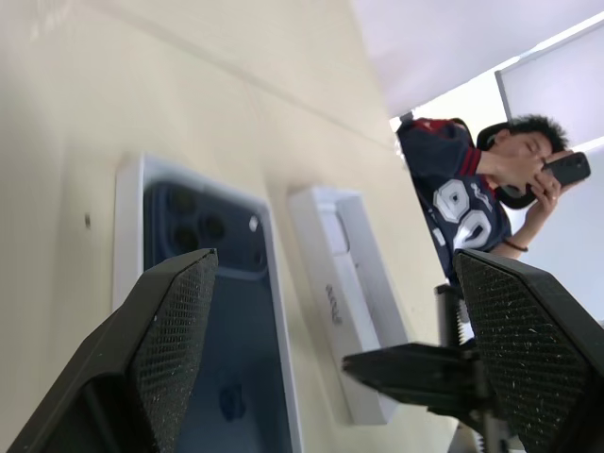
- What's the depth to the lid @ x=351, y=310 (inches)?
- 11.1 inches
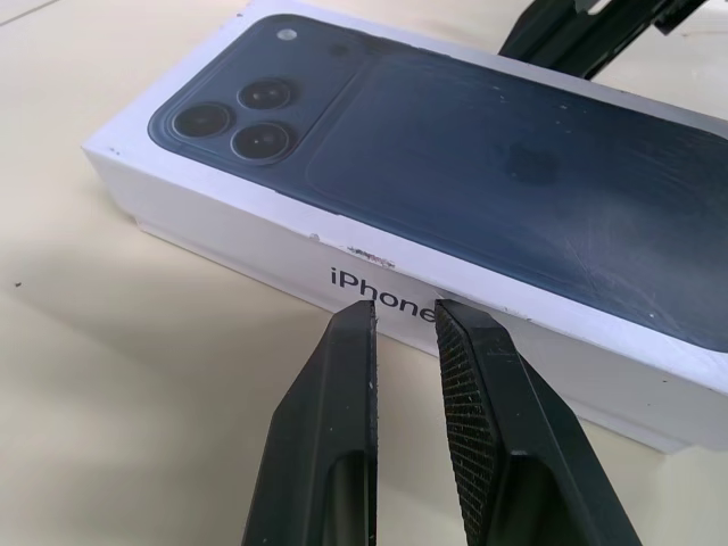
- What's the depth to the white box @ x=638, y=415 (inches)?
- 4.2 inches
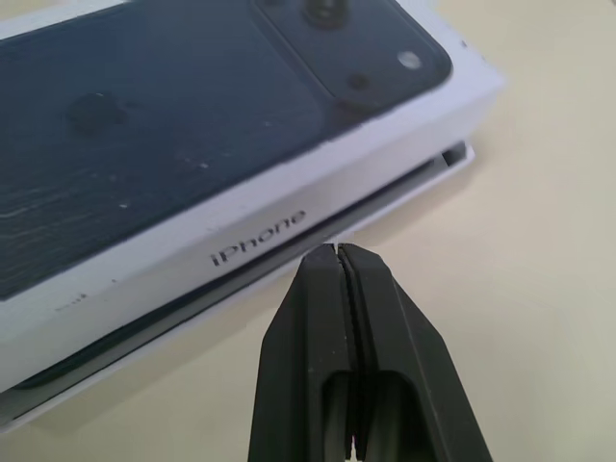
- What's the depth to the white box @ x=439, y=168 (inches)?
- 6.1 inches
